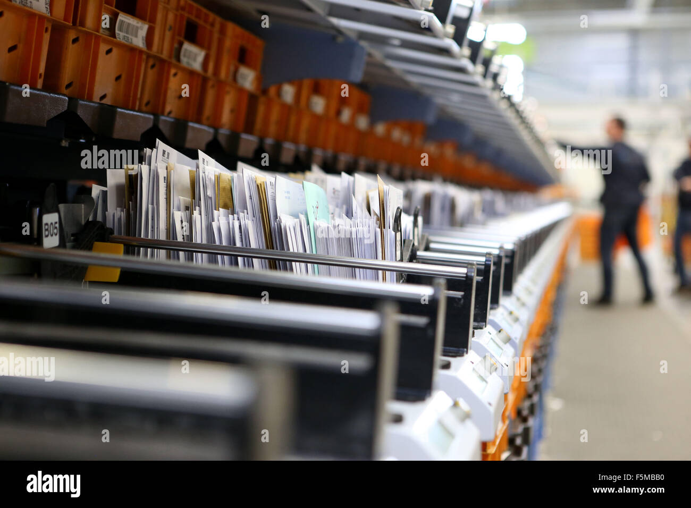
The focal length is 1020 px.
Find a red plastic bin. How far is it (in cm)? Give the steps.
Location: (94, 67)
Edges: (48, 52), (141, 84)
Size in pixels = √((141 − 48)² + (84 − 52)²) = 98 px
True size ≈ 20.7 cm
Depth = focal length × true size ÷ size in pixels = 1020 × 20.7 ÷ 98 = 215.4 cm
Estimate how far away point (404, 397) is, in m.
1.672
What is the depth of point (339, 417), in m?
1.381
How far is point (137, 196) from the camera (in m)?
2.063
